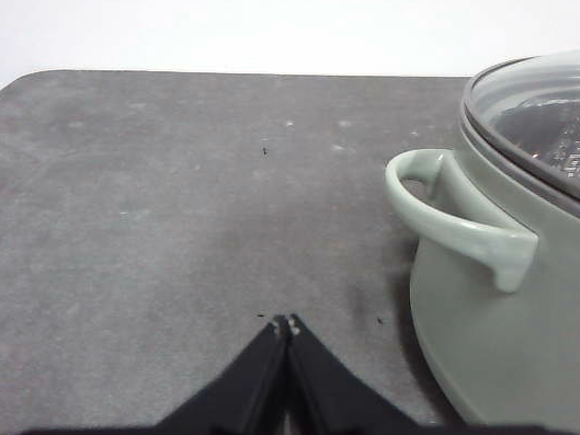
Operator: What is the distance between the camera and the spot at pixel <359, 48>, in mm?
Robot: It's 739 mm away.
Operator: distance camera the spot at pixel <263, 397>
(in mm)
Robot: Maybe 89 mm.
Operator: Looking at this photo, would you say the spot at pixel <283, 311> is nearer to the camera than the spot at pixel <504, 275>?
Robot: no
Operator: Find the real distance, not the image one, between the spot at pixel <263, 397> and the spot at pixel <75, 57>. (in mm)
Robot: Looks like 761 mm.
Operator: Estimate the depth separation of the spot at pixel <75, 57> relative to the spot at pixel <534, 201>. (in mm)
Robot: The gap is 558 mm.
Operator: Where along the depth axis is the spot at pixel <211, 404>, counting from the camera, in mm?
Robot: 84 mm or so.
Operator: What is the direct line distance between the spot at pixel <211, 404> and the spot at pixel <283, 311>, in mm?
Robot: ~230 mm
